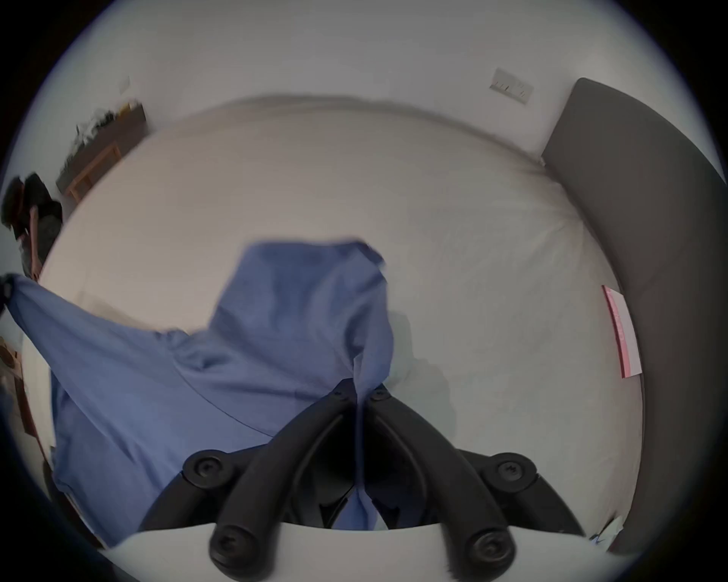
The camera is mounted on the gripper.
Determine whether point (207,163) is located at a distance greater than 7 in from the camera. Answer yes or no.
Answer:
Yes
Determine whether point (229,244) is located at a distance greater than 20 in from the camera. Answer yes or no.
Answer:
No
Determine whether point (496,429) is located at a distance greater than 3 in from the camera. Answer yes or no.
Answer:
Yes
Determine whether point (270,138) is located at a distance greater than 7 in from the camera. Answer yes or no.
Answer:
Yes
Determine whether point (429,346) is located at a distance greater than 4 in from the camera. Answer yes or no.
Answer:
Yes
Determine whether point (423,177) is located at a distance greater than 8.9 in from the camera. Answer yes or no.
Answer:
Yes
